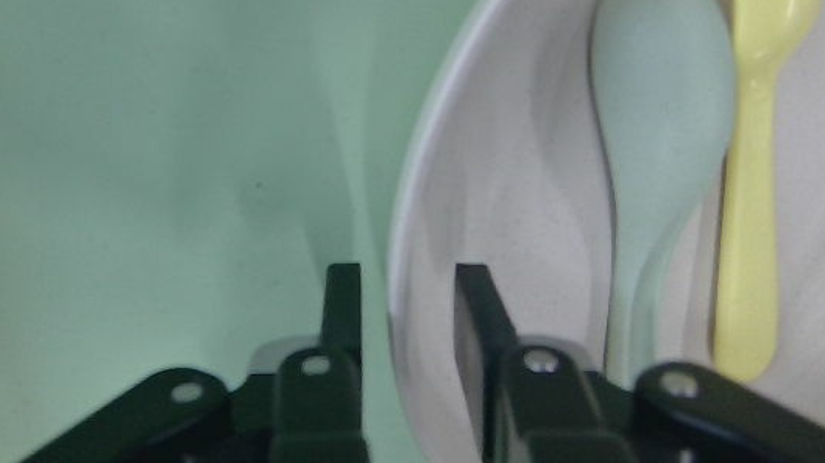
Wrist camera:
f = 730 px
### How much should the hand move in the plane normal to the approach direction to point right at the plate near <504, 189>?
2.3 centimetres to the right, 2.2 centimetres up

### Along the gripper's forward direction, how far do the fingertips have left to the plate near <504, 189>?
2.3 centimetres

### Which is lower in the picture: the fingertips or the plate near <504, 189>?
the fingertips

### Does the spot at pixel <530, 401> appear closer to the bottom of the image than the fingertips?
yes

